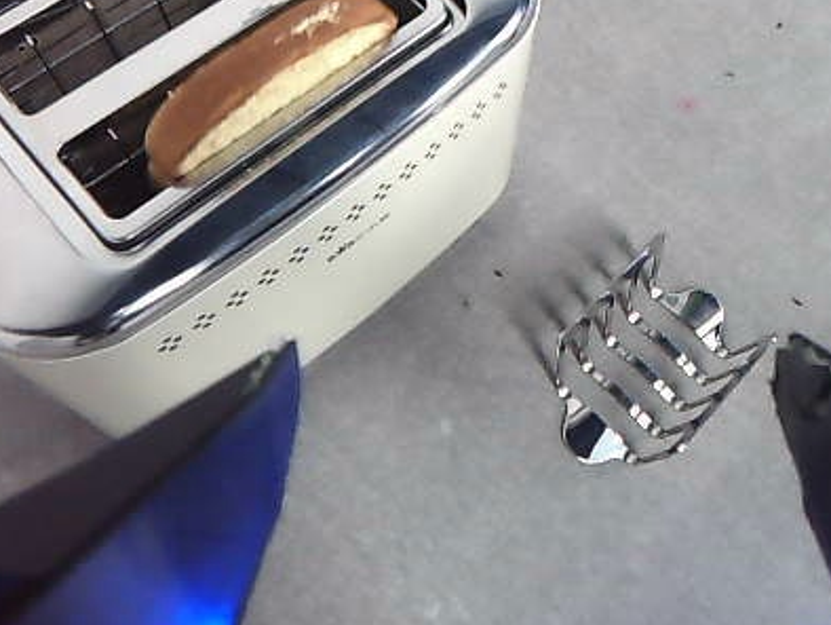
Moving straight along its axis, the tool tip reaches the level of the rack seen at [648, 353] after thirteen inches.
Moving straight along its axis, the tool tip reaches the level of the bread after eight inches.
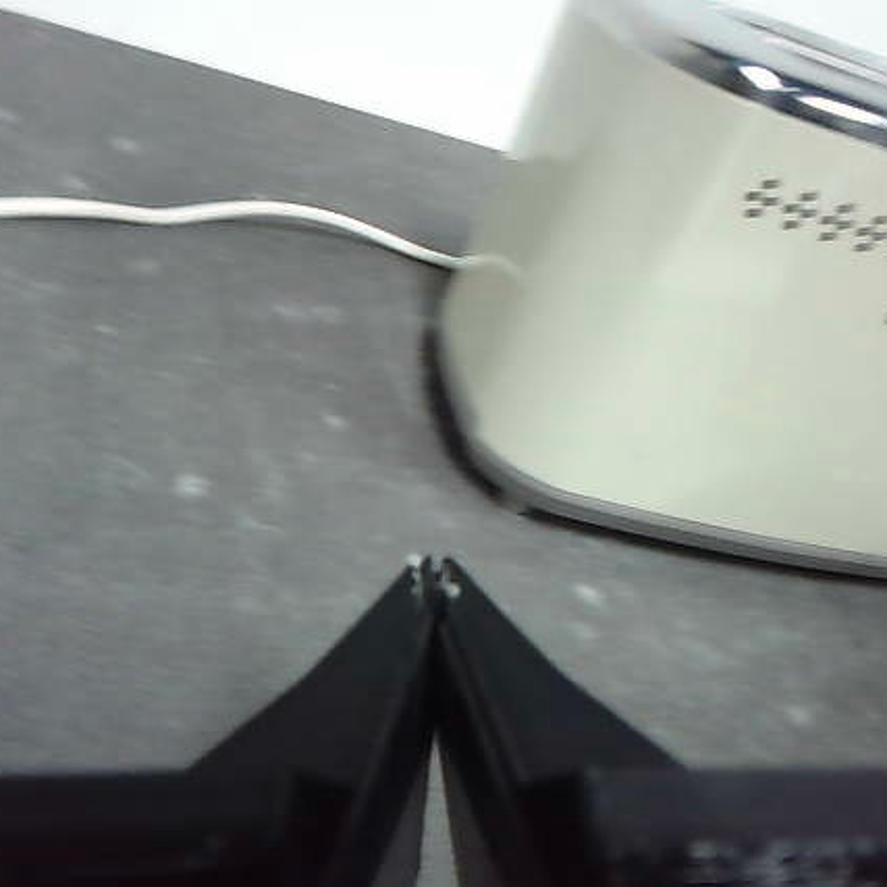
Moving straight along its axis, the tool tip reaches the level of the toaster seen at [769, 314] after seven inches.
